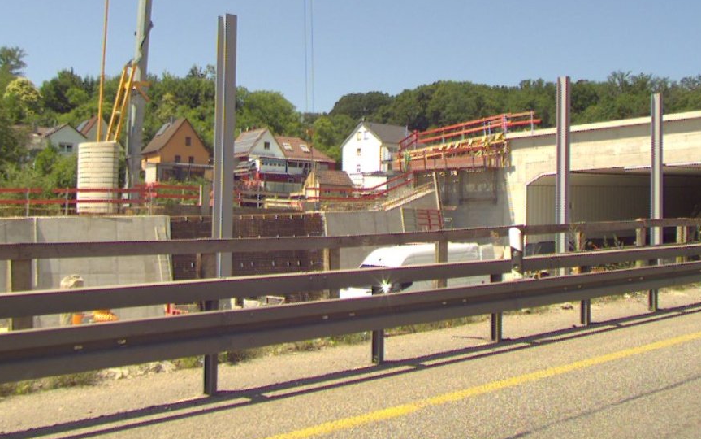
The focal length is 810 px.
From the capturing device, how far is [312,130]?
57.3m

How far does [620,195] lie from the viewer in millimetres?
57068

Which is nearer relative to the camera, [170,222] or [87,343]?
[87,343]

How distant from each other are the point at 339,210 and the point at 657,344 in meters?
35.0

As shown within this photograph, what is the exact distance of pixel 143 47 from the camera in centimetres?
4692

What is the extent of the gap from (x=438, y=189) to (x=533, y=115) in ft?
22.8

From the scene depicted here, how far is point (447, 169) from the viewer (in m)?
52.5

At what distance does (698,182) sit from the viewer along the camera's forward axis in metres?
65.6

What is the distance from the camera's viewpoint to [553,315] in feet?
37.0

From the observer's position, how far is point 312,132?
5730cm

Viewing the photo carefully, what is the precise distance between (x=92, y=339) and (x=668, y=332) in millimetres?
20240

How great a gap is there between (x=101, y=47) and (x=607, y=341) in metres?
41.2

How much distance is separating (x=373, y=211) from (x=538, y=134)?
10912mm

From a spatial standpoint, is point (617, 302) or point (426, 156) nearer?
point (617, 302)

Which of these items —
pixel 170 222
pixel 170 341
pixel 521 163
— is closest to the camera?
pixel 170 341

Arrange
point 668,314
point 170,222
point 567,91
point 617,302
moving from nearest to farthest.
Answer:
point 668,314 < point 617,302 < point 567,91 < point 170,222

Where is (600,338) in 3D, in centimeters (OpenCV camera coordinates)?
(275, 127, 943)

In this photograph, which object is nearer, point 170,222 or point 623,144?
point 170,222

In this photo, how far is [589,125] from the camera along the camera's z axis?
46132 millimetres

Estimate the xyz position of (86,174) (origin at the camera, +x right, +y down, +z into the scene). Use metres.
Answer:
(-14.88, -2.42, 43.95)

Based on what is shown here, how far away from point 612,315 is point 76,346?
19024mm

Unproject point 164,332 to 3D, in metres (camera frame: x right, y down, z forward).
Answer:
(-6.96, 4.07, 29.49)

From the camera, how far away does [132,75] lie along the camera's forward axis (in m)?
46.3
